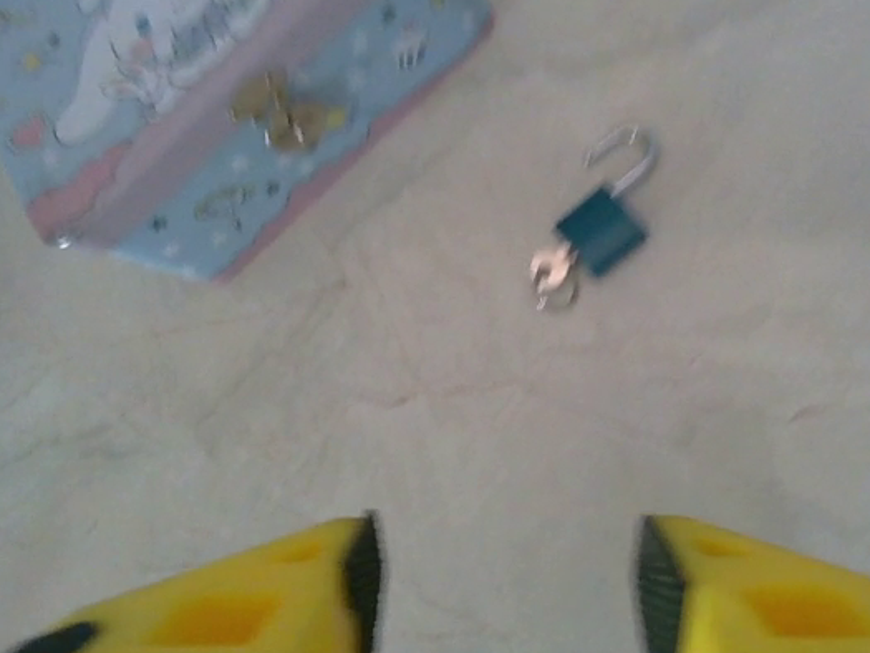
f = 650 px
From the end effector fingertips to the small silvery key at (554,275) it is 15.2 centimetres.
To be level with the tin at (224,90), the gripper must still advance 14.3 centimetres.
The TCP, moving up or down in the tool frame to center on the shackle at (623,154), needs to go 1.7 centimetres up.
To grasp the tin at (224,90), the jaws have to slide left.
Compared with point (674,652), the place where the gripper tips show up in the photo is higher.
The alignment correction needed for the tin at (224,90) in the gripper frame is 8.7 centimetres left and 4.3 centimetres up.
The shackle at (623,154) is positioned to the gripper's right.
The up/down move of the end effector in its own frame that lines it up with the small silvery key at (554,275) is 2.2 centimetres down.
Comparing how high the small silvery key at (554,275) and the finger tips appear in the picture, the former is higher.
